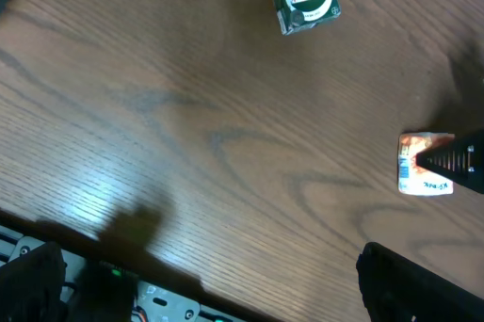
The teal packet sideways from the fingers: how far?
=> 10.6 centimeters to the right, approximately.
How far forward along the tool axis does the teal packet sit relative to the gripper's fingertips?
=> About 28.8 centimeters.
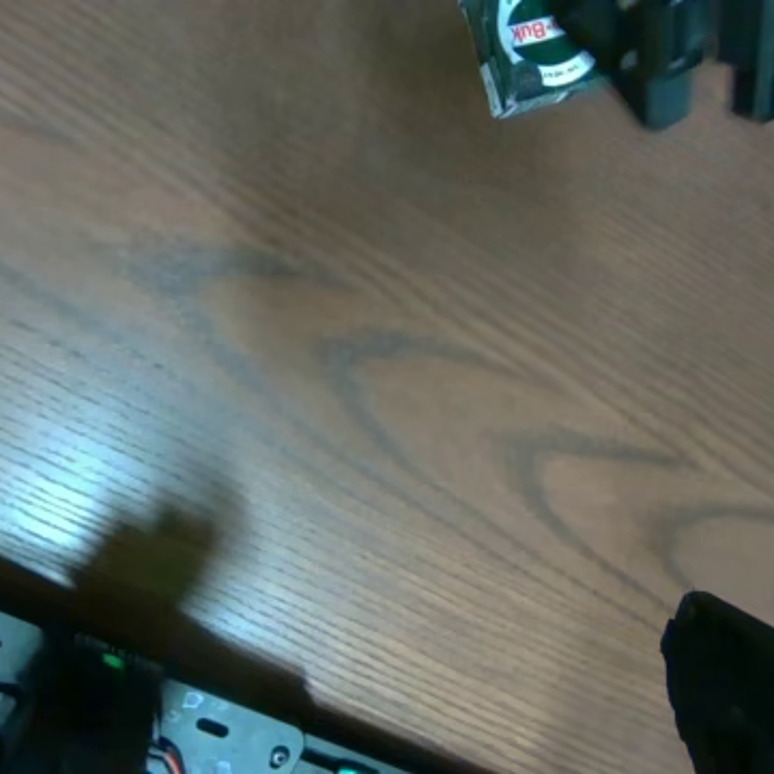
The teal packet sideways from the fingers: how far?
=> 10.2 centimeters to the right, approximately.
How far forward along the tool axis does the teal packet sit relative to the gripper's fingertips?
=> About 28.7 centimeters.
